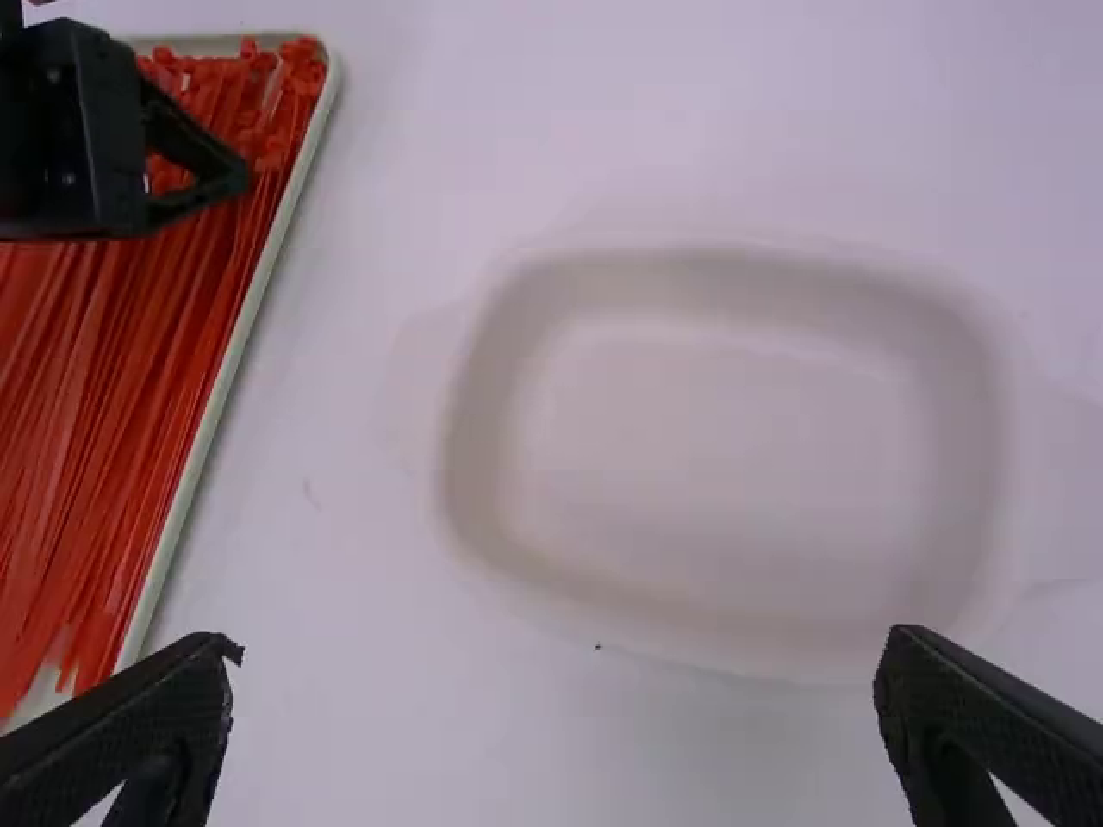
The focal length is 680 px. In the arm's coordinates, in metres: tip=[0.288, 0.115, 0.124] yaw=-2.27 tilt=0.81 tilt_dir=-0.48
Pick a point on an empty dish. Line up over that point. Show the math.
Empty dish: pixel (724, 448)
Going straight down, the gripper lands at: (649, 661)
Gap right in the image ≈ 0.029 m
Gap up in the image ≈ 0.076 m
Image right, in the arm's axes = (cos(yaw), sin(yaw)) = (cos(-2.27), sin(-2.27)) = (-0.644, -0.765)
Image up, in the arm's axes = (-sin(yaw), cos(yaw)) = (0.765, -0.644)
Move = gap right × image right + gap up × image up = 0.029 × (-0.644, -0.765) + 0.076 × (0.765, -0.644) = (0.039, -0.071) m
Target = tip + move = (0.288, 0.115) + (0.039, -0.071) = (0.327, 0.044) m
Distance to move = √(0.039² + (-0.071)²) = 0.081 m
Lined up to begin with (within 0.02 m)? 0.081 ≥ 0.02, so no
